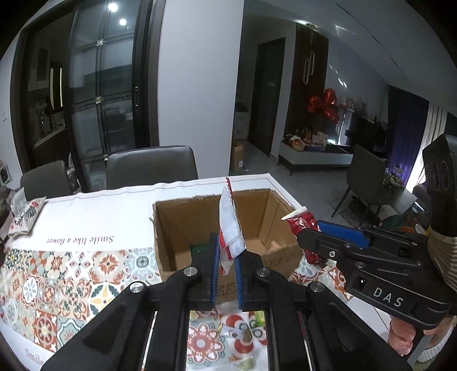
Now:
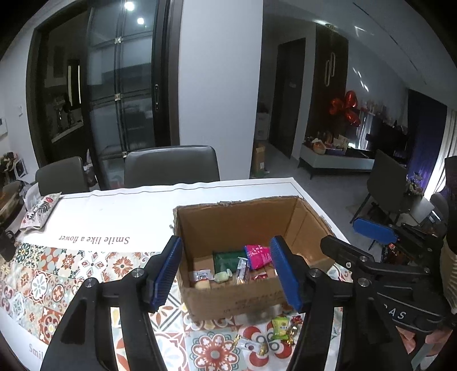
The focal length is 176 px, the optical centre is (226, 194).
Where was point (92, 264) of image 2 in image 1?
[79, 264]
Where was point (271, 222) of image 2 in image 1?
[246, 214]
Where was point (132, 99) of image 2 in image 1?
[113, 101]
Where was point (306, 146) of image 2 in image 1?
[285, 144]
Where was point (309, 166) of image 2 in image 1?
[288, 162]
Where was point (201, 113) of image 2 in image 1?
[180, 114]
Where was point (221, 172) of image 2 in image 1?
[199, 171]
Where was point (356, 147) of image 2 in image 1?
[336, 143]
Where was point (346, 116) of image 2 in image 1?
[324, 113]
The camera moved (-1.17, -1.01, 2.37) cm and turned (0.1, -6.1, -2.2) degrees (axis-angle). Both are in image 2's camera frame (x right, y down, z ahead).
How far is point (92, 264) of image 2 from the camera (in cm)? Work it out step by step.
In image 1: (79, 264)
Lens distortion: too large to triangulate
Estimated depth ~ 31.1 cm
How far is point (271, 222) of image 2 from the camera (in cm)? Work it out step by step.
In image 1: (246, 214)
Lens distortion: small
Without the rotation = (246, 214) rotated by (-0.1, 6.1, 2.2) degrees = (264, 216)
Parallax in x = 264 - 271 = -7 px, too small to triangulate
Estimated depth ~ 34.1 cm
